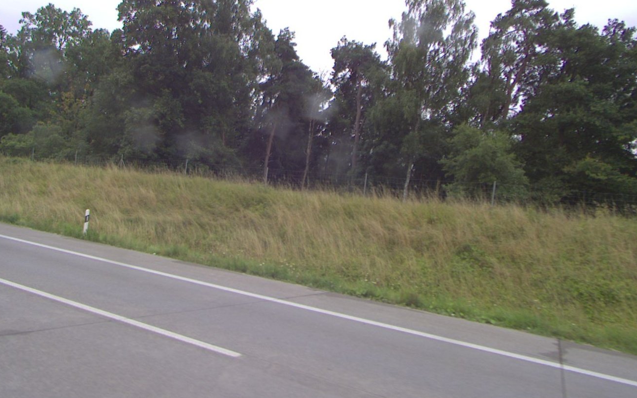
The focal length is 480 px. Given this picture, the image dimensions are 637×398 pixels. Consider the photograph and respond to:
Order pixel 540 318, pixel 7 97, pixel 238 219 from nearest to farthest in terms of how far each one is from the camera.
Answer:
pixel 540 318 < pixel 238 219 < pixel 7 97

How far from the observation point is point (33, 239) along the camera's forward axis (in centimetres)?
1417

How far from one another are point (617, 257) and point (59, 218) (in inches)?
908

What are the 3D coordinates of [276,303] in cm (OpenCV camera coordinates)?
(-81, 191, 911)

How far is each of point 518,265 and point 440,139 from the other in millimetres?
32031

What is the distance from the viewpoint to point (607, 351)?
9471 millimetres

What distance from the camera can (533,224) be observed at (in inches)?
700

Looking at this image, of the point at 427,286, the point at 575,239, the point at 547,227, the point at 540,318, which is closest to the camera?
the point at 540,318

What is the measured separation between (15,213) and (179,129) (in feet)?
69.3

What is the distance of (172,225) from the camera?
20.9m

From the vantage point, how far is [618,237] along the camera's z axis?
1664 cm

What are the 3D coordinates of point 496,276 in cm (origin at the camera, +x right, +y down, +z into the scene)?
(548, 233, 1569)

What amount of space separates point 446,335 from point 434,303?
371cm

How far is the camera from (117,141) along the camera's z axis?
36.3 meters

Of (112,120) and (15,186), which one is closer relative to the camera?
(15,186)

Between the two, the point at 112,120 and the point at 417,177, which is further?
the point at 417,177

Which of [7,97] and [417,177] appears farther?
[417,177]

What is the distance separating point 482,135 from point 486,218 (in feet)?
44.1

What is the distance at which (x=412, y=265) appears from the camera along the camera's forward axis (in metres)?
16.2

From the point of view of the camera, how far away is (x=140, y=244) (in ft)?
55.9

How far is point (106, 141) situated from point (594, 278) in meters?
33.8

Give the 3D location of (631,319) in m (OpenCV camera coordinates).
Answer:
(7.94, 2.98, 13.21)

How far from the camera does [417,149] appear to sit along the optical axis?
41303mm
